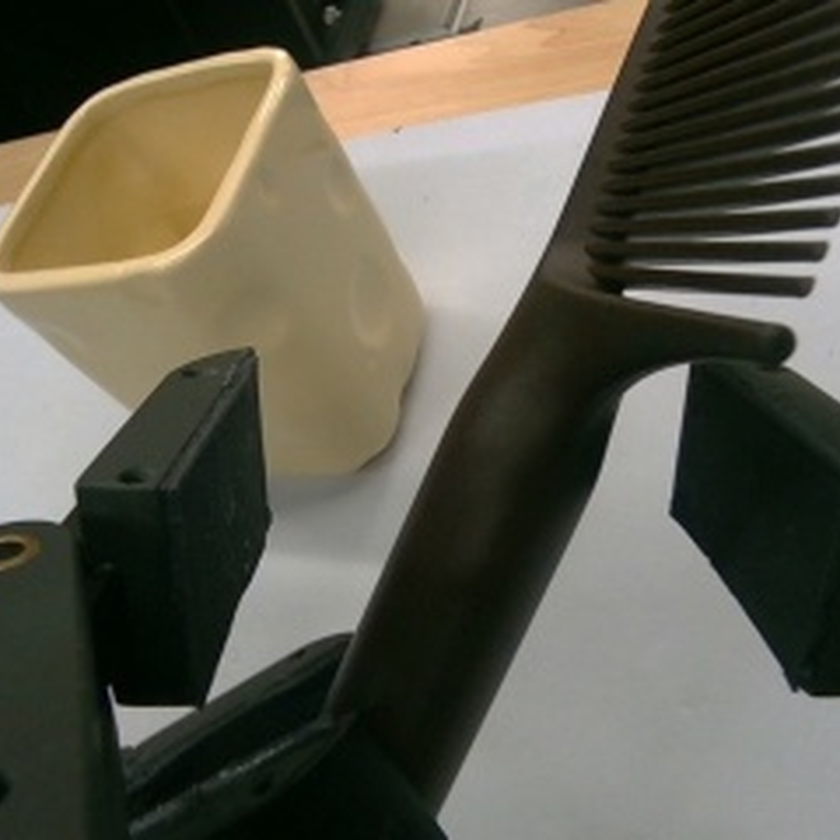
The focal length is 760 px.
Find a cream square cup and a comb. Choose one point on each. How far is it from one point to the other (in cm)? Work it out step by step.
Cream square cup: at (190, 243), depth ≈ 17.3 cm
Comb: at (757, 78), depth ≈ 9.0 cm
Difference in the image plane ≈ 9.2 cm
Depth difference = 17.3 - 9.0 = 8.3 cm
Straight-line distance = √(difference in the image plane² + depth difference²) = √(9.2² + 8.3²) = 12.4 cm
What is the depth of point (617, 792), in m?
0.183
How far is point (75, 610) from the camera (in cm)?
6.6
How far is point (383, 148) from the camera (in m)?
0.355
